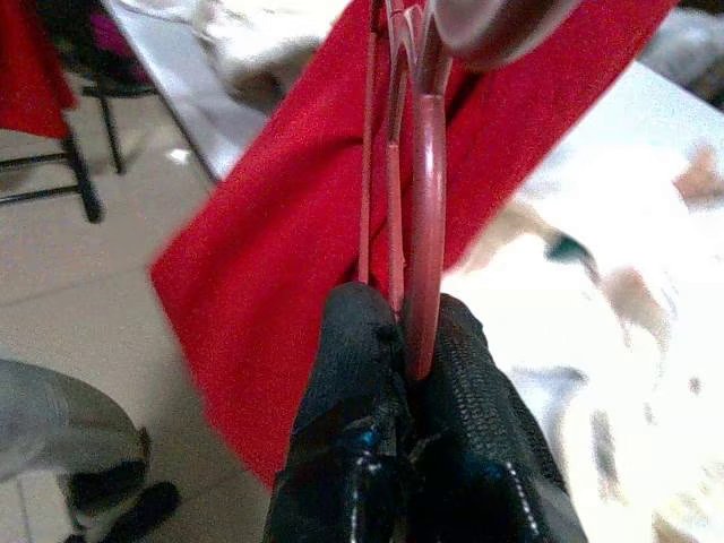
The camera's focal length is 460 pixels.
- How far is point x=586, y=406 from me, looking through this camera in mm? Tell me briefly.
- The distance between the lens and point x=586, y=406 is 233 mm.
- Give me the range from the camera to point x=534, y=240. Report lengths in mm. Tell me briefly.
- Looking through the camera, point x=534, y=240 is about 267 mm away.
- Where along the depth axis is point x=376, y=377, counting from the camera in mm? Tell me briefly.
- The estimated depth of point x=376, y=377 from the camera is 62 mm.
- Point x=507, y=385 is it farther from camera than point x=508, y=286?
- nope
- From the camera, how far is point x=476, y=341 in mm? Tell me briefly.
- Relative to the camera, point x=476, y=341 sits at a depth of 72 mm.
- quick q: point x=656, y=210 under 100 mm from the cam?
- nope
